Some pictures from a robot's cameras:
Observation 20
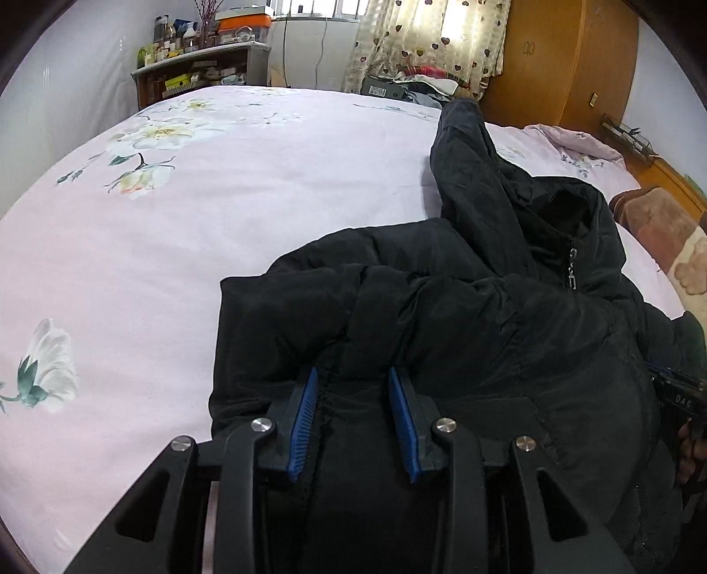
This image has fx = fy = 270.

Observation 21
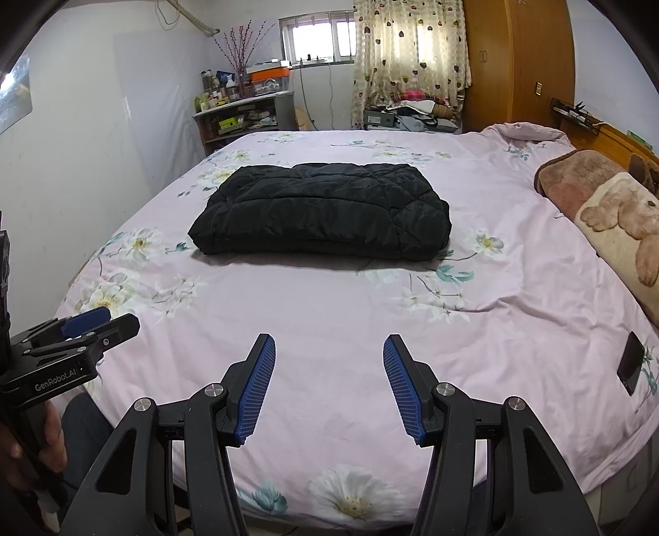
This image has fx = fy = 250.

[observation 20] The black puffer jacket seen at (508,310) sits 123 mm from the camera.
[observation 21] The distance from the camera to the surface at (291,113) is 1717 mm.
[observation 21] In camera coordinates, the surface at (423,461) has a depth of 204 mm.
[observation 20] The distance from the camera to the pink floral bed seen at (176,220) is 169 mm.
